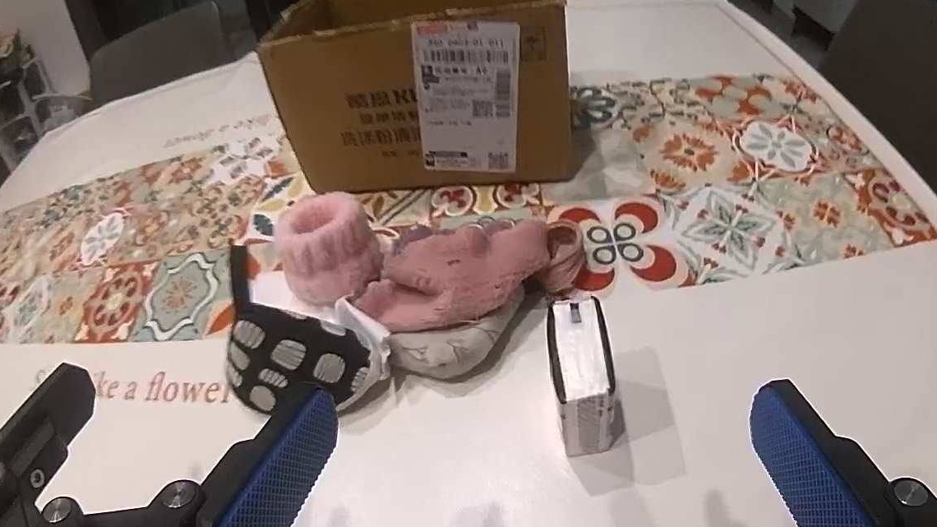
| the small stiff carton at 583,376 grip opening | 2.7 cm |
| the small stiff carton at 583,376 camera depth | 20.8 cm |
